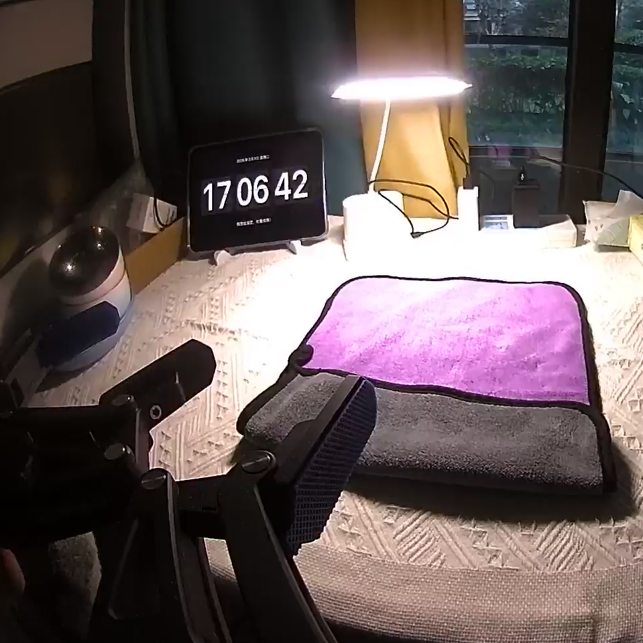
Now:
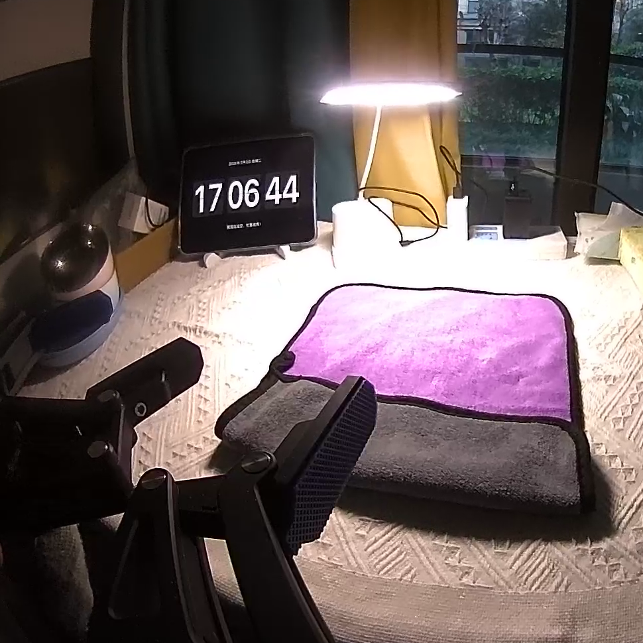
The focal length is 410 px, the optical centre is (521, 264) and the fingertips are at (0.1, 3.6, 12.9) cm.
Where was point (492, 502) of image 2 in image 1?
[518, 485]
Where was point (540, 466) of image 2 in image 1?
[562, 448]
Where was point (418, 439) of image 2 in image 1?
[441, 426]
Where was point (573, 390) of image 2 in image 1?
[589, 374]
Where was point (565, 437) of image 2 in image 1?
[585, 420]
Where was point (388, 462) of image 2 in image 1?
[413, 450]
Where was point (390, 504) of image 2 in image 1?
[417, 491]
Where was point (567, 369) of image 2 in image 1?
[583, 354]
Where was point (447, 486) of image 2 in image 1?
[473, 472]
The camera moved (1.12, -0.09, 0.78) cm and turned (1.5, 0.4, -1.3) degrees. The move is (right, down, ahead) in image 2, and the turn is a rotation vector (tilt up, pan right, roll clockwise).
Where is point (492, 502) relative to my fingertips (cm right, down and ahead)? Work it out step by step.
Same point in image 1: (518, 485)
Lens distortion: too large to triangulate
Estimated depth: about 23.9 cm
Right of the camera: about -1.9 cm
Down from the camera: about 15.9 cm
Offset = (right, down, depth) - fingertips = (-1.9, 15.9, 23.9) - (0.1, 3.6, 12.9) = (-2.0, 12.3, 11.0) cm
Is that point where the fingertips would close? no
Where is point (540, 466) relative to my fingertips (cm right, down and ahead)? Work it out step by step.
Same point in image 1: (562, 448)
Lens distortion: too large to triangulate
Estimated depth: about 26.5 cm
Right of the camera: about 1.4 cm
Down from the camera: about 14.4 cm
Offset = (right, down, depth) - fingertips = (1.4, 14.4, 26.5) - (0.1, 3.6, 12.9) = (1.3, 10.8, 13.6) cm
Is that point where the fingertips would close? no
